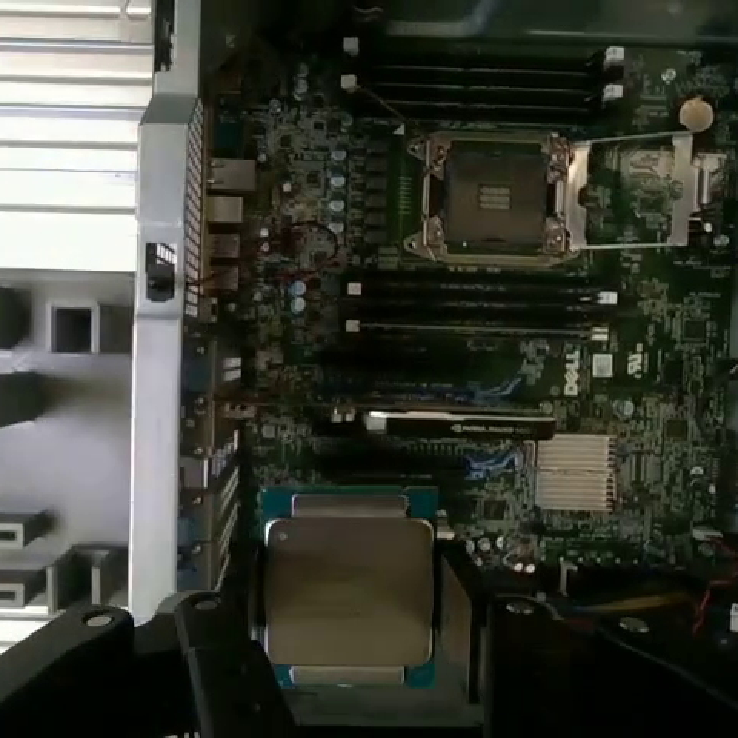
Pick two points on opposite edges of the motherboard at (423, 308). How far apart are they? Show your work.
Actual size ≈ 30.1 cm
Edge pixels: (218, 307), (728, 311)
Size in pixels = sqrt((728 - 218)^2 + (311 - 307)^2) = 510 px
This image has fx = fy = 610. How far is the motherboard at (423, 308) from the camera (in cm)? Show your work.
Distance = focal length * actual size / size in pixels = 610 * 30.1 / 510 = 36.0 cm
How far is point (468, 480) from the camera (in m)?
0.360
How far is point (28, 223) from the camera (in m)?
0.376
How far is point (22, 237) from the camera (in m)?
0.376
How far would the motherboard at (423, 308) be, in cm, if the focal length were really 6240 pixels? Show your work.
Distance = focal length * actual size / size in pixels = 6240 * 30.1 / 510 = 368.3 cm
